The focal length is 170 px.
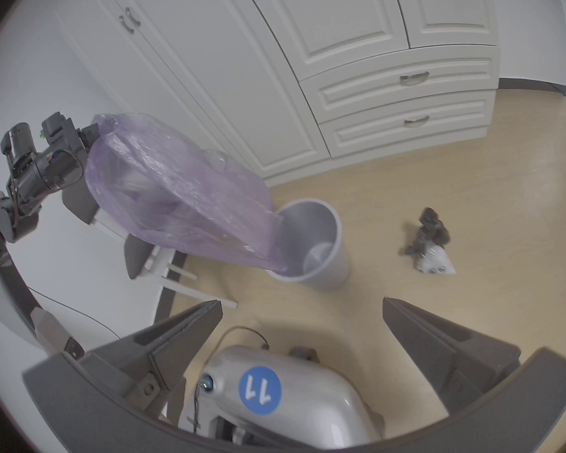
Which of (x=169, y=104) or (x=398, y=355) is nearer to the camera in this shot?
(x=398, y=355)

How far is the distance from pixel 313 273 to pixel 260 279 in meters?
0.412

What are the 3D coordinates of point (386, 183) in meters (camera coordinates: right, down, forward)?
(0.424, -0.174, 0.634)

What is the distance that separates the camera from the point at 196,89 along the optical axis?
1.747ft

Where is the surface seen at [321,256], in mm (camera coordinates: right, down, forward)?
(137, 107, 619)

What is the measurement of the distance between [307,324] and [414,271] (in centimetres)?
37.7

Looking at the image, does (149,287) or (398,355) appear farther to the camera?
(149,287)

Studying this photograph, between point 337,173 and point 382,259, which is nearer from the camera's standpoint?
point 382,259

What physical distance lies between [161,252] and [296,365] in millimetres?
452

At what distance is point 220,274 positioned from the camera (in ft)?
2.803

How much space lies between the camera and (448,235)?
316 mm

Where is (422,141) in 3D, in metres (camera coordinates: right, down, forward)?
(0.609, -0.369, 0.575)

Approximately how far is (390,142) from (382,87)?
9.95 inches

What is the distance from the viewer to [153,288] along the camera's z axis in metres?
0.911

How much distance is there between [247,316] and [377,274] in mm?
512

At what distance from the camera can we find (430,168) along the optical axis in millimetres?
552

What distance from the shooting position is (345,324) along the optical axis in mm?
475

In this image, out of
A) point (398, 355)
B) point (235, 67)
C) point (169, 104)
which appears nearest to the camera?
point (398, 355)

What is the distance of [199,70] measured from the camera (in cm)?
47.0

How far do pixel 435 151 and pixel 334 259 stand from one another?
2.366 feet

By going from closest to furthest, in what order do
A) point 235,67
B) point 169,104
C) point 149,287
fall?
point 235,67
point 169,104
point 149,287

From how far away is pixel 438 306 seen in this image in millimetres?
353

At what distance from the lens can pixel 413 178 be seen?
1.892ft
